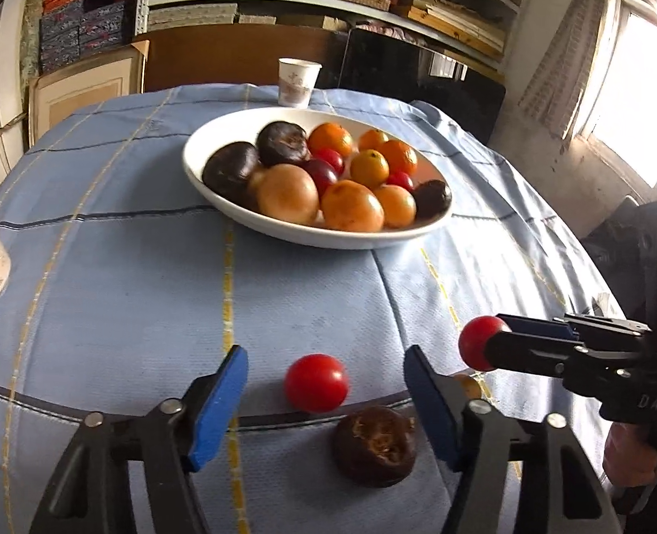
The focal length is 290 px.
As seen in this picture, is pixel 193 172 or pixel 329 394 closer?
pixel 329 394

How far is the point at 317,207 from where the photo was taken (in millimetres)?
182

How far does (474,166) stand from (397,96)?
38.83 inches

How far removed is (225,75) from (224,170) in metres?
1.168

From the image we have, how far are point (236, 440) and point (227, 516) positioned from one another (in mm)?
41

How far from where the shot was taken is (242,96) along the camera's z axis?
1.451 ft

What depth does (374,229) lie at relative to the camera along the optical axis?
0.186 metres

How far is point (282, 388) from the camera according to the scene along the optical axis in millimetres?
138

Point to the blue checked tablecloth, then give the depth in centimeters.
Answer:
(121, 298), 14.7 centimeters

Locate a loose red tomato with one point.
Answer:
[316, 383]

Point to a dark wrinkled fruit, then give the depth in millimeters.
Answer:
(374, 446), 107 millimeters

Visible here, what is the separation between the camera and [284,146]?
19.3 cm

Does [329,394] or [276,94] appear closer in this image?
[329,394]

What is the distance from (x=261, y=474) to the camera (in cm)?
10.5

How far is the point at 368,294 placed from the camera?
0.632 ft

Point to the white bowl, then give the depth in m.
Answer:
[218,206], 0.173 m

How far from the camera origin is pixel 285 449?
0.116 meters

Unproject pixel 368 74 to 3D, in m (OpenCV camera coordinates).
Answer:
(0.179, -0.858, 1.047)

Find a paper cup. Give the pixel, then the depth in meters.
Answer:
(297, 82), 0.401 meters

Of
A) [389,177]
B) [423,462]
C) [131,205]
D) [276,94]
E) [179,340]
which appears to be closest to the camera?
[423,462]

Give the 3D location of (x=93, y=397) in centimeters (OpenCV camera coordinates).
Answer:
(-12.9, 6.9, 10.3)

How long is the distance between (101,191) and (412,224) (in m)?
0.296
